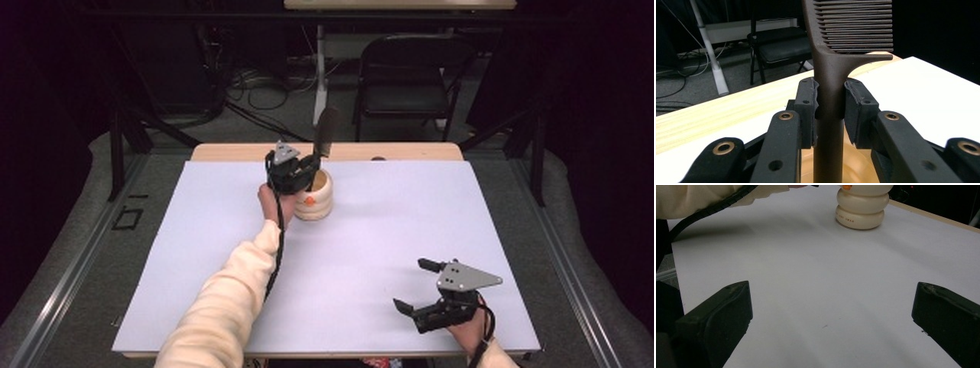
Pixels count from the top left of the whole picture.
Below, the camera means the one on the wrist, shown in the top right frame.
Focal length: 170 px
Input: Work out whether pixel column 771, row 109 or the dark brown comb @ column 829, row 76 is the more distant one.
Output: Pixel column 771, row 109.
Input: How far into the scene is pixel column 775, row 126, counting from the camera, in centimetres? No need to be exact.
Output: 7 cm.
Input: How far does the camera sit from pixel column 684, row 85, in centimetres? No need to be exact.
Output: 130 cm.
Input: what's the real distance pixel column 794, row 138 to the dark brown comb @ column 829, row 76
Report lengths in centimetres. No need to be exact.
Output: 5 cm.
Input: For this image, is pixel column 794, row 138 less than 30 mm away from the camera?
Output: No.
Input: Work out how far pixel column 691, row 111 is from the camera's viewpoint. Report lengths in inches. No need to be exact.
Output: 11 in.
